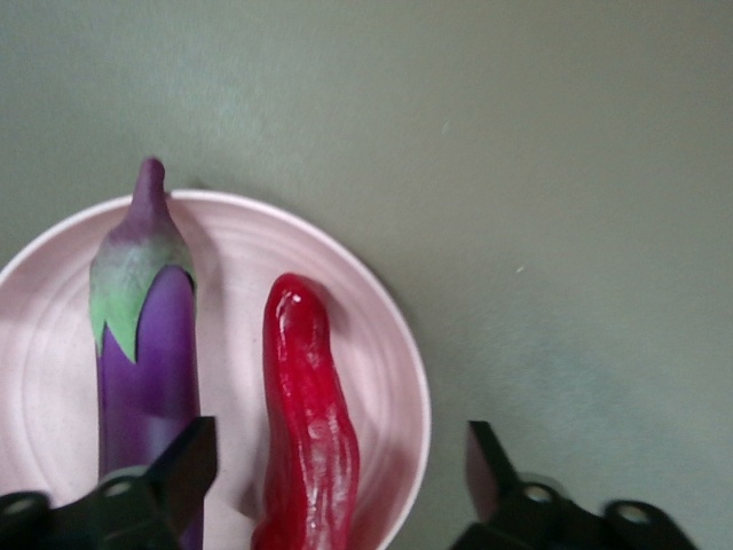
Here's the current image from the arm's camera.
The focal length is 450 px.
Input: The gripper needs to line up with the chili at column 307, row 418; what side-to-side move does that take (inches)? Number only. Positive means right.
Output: -0.6
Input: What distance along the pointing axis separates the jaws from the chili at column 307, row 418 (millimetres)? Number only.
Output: 12
